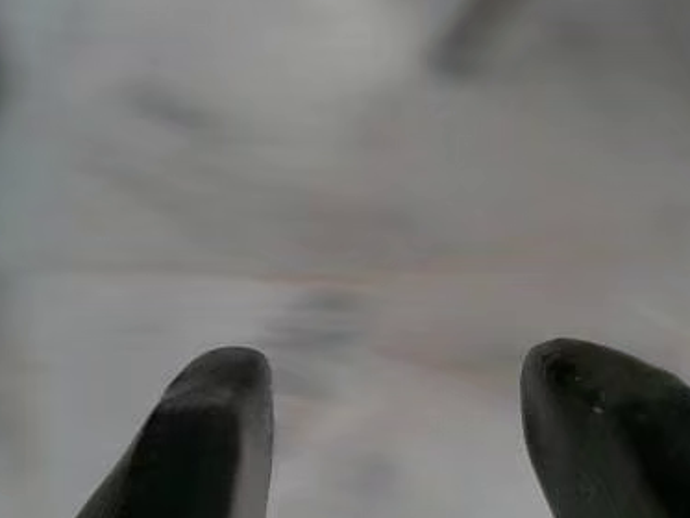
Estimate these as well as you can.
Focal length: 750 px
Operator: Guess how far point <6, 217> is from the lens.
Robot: I'd say 769 millimeters.
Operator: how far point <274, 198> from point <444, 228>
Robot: Straight line: 179 millimeters.
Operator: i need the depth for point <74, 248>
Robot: About 763 millimeters.
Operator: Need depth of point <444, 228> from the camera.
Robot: Depth: 787 millimeters.
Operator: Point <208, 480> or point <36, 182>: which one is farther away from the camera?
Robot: My answer is point <36, 182>.
